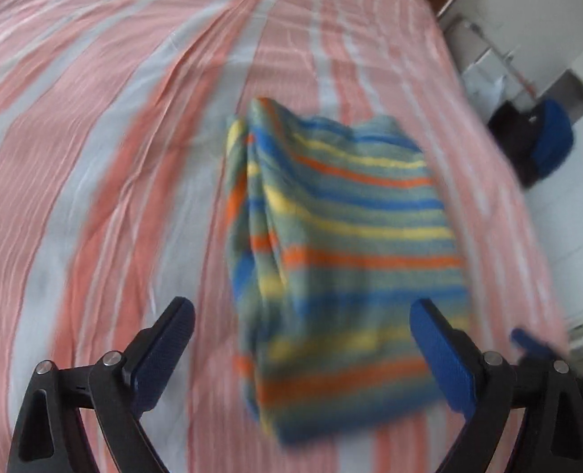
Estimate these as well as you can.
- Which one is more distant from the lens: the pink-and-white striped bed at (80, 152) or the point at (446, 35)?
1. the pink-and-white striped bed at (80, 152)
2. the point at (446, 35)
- 2.
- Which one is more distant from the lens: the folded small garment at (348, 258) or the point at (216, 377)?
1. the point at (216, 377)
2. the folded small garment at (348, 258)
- 2.
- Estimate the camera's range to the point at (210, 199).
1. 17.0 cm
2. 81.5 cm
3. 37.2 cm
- 1.
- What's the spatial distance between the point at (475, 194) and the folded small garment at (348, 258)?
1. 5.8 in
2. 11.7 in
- 2.
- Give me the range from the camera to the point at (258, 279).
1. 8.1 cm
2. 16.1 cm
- 2.
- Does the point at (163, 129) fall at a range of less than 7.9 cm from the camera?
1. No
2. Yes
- 1.
